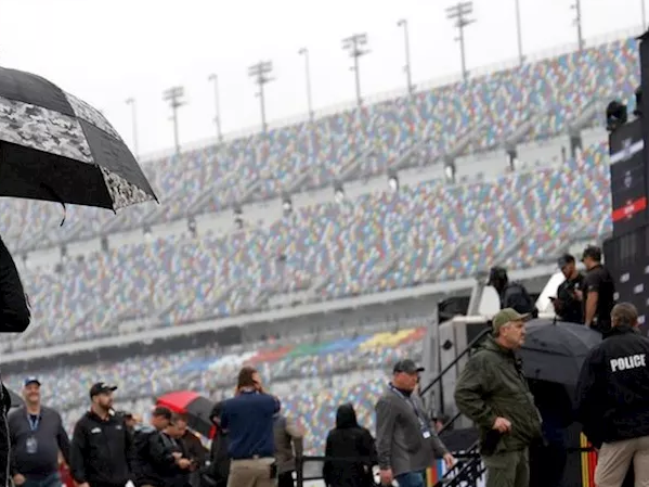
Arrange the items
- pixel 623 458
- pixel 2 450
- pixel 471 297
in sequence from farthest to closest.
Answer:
pixel 471 297 > pixel 623 458 > pixel 2 450

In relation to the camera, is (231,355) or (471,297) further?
(231,355)

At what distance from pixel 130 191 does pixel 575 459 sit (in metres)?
10.1

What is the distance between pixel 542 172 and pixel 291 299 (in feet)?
43.2

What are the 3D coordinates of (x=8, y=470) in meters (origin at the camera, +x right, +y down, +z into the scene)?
(-1.02, 0.73, 5.92)

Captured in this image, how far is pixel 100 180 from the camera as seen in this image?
6.61 meters

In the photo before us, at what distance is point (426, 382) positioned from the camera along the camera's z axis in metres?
22.1

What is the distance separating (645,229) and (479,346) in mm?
6988

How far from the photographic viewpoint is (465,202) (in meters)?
72.8

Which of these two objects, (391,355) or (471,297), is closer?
(471,297)

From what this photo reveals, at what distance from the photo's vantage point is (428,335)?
22.4 metres

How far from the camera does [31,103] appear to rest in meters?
6.21

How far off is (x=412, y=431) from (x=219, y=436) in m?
5.23

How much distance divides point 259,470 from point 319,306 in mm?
60311

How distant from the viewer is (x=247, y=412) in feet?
54.1

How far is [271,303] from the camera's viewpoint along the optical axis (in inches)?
3091

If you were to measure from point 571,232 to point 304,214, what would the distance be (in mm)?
15619

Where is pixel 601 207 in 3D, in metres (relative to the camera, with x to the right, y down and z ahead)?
(9.83, -1.26, 65.75)

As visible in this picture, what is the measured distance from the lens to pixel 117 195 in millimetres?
6694

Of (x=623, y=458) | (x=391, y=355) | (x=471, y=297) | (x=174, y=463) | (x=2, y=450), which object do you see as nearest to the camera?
(x=2, y=450)

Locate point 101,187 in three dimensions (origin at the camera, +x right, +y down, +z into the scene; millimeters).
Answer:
(-798, -201, 6625)

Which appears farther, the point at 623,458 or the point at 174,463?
the point at 174,463

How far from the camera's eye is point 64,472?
79.9 ft
